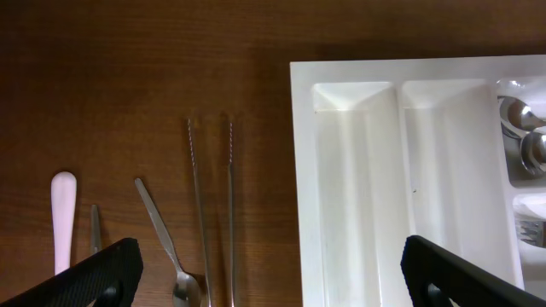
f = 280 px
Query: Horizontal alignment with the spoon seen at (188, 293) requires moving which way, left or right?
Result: Confirmed: left.
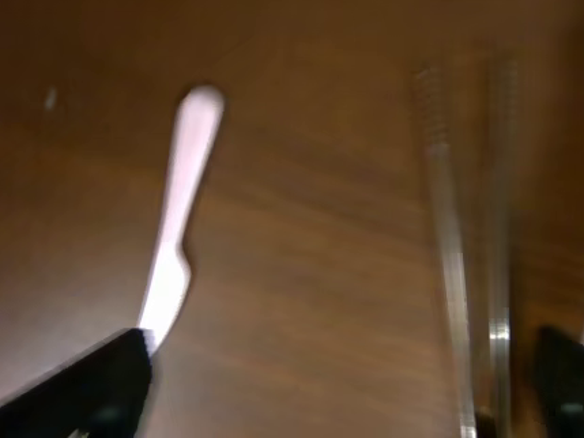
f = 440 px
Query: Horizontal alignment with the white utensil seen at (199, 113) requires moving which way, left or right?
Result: Confirmed: left.
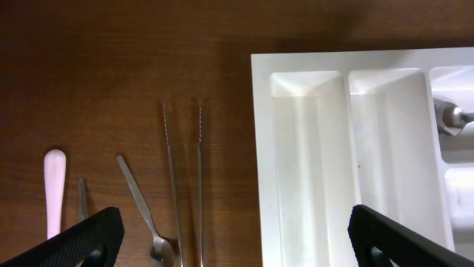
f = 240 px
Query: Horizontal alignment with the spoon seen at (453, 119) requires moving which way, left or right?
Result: Confirmed: right.
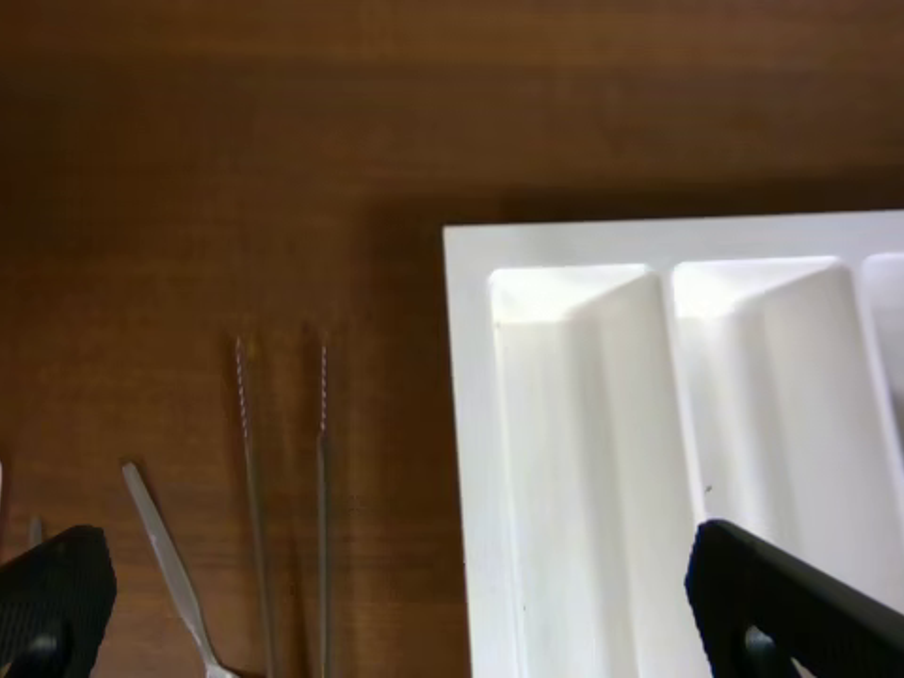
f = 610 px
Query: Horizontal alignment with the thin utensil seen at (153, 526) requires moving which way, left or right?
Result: Confirmed: left.
